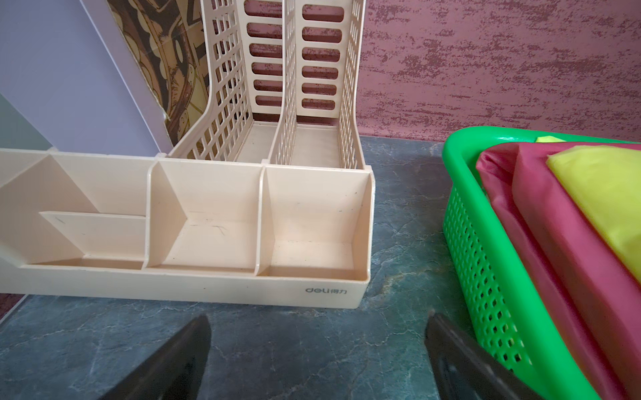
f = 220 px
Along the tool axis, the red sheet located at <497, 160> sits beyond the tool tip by 138 mm.
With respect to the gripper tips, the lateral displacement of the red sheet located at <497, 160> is 166 mm right.
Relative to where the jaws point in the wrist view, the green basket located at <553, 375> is 9 mm down.
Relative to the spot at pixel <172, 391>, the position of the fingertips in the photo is higher.
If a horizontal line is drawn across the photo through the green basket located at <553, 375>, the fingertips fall above it.
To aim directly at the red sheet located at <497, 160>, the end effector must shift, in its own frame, up.
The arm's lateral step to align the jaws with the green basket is 91 mm right.
